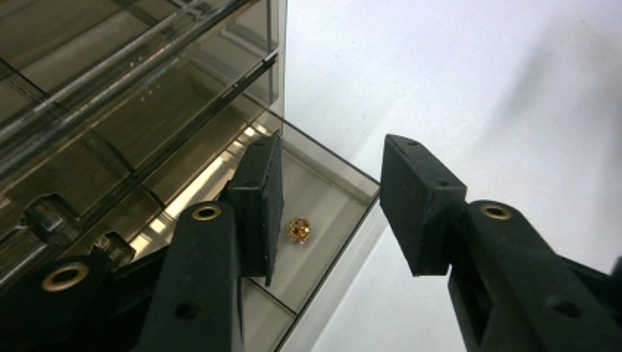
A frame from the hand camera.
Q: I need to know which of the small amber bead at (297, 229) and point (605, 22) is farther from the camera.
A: point (605, 22)
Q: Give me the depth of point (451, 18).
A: 27.1 centimeters
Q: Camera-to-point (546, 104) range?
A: 23.6 centimeters
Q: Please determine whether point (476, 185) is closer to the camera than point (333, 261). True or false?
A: false
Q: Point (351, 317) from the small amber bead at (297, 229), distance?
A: 5.2 centimeters
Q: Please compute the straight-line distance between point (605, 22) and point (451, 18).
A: 14.4 centimeters
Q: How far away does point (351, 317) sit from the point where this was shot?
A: 16.0 centimeters
